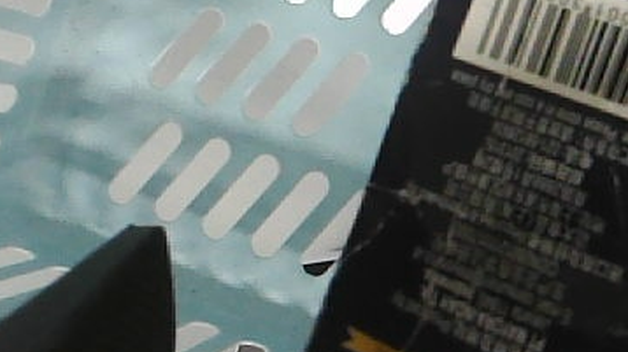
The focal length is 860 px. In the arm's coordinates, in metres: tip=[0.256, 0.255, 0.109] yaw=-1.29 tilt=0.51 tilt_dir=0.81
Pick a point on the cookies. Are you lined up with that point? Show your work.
Cookies: pixel (574, 184)
Where the gripper would land: (434, 288)
Offset right in the image ≈ 0.020 m
Offset up in the image ≈ 0.015 m
Image right, in the arm's axes = (cos(yaw), sin(yaw)) = (cos(-1.29), sin(-1.29)) = (0.277, -0.961)
Image up, in the arm's axes = (-sin(yaw), cos(yaw)) = (0.961, 0.277)
Move = offset right × image right + offset up × image up = 0.020 × (0.277, -0.961) + 0.015 × (0.961, 0.277) = (0.020, -0.015) m
New position = tip + move = (0.256, 0.255) + (0.020, -0.015) = (0.276, 0.240) m
Length of the move = √(0.020² + (-0.015)²) = 0.025 m
Lined up (within 0.02 m)? 0.025 ≥ 0.02, so no
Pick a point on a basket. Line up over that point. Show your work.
Basket: pixel (85, 27)
Where the gripper would land: (434, 288)
Offset right in the image ≈ -0.168 m
Offset up in the image ≈ 0.056 m
Image right, in the arm's axes = (cos(yaw), sin(yaw)) = (cos(-1.29), sin(-1.29)) = (0.277, -0.961)
Image up, in the arm's axes = (-sin(yaw), cos(yaw)) = (0.961, 0.277)
Move = offset right × image right + offset up × image up = -0.168 × (0.277, -0.961) + 0.056 × (0.961, 0.277) = (0.007, 0.177) m
New position = tip + move = (0.256, 0.255) + (0.007, 0.177) = (0.263, 0.432) m
Length of the move = √(0.007² + 0.177²) = 0.177 m
Lined up to begin with (within 0.02 m)? 0.177 ≥ 0.02, so no
